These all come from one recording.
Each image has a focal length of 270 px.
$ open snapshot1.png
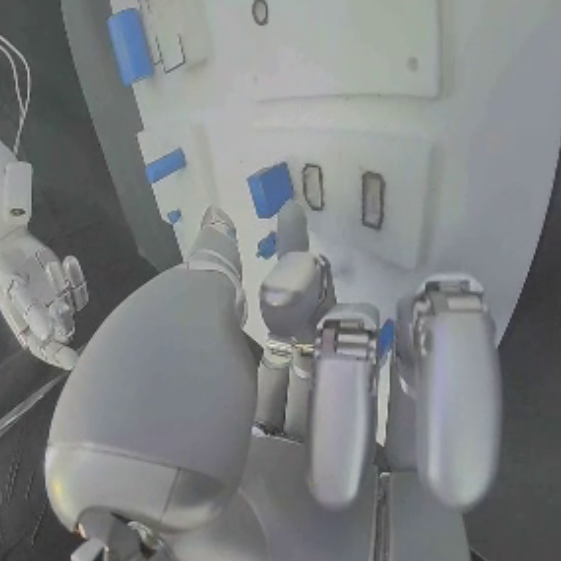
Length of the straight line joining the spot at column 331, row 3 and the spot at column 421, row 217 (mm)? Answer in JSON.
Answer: {"value_mm": 87}
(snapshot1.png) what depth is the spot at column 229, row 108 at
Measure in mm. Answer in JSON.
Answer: {"value_mm": 178}
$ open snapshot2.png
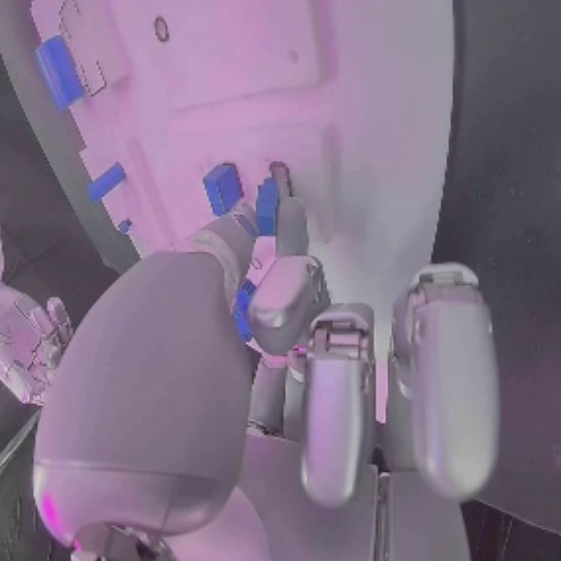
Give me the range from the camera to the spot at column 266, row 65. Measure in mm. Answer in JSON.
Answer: {"value_mm": 102}
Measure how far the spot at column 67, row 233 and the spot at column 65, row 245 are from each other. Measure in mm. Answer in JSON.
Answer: {"value_mm": 45}
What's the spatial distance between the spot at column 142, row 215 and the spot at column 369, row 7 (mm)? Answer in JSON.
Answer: {"value_mm": 260}
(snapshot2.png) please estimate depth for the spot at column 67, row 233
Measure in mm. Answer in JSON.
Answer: {"value_mm": 926}
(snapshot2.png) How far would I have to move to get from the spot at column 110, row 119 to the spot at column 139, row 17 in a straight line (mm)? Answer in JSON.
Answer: {"value_mm": 117}
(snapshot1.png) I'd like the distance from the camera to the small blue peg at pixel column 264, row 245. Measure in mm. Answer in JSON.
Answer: {"value_mm": 206}
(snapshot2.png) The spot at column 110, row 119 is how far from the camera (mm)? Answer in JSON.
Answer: {"value_mm": 205}
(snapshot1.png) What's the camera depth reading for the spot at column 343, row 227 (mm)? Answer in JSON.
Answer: {"value_mm": 151}
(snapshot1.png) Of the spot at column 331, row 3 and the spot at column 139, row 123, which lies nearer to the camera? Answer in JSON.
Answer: {"value": "spot at column 331, row 3"}
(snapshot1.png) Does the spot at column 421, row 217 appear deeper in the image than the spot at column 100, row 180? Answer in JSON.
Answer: {"value": false}
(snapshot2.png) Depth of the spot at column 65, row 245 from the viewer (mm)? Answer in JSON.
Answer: {"value_mm": 927}
